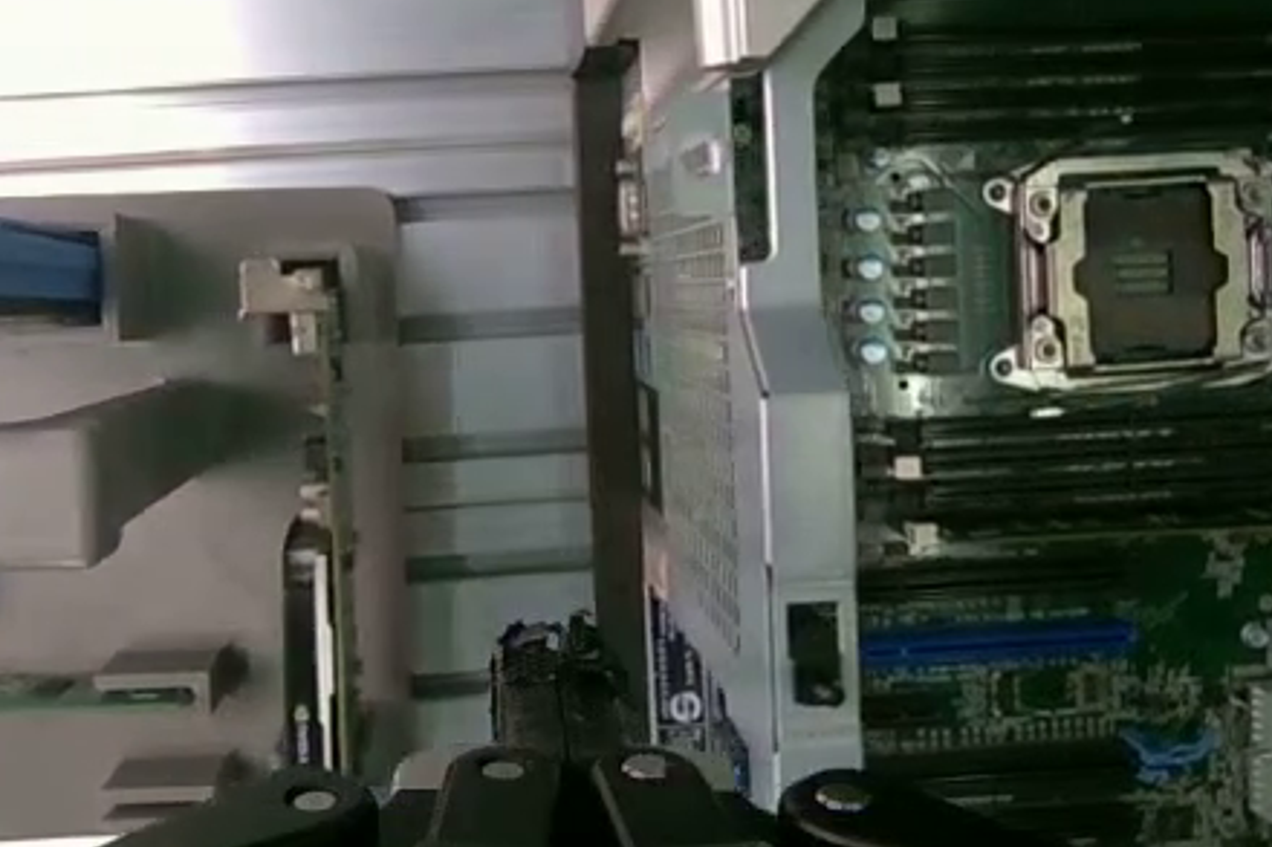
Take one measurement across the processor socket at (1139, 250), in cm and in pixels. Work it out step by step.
Physical size ≈ 7.4 cm
Edge pixels: (1136, 157), (1145, 388)
Apparent size = √((1145 - 1136)² + (388 - 157)²) = 231 px
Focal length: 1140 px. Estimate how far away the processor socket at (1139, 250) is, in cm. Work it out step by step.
Depth = focal length · physical size / apparent size = 1140 · 7.4 / 231 = 36.5 cm
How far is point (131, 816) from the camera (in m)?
0.351
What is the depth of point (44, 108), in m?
0.370
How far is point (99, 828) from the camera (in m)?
0.369
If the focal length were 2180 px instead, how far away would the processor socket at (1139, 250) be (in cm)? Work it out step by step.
Depth = focal length · physical size / apparent size = 2180 · 7.4 / 231 = 69.8 cm
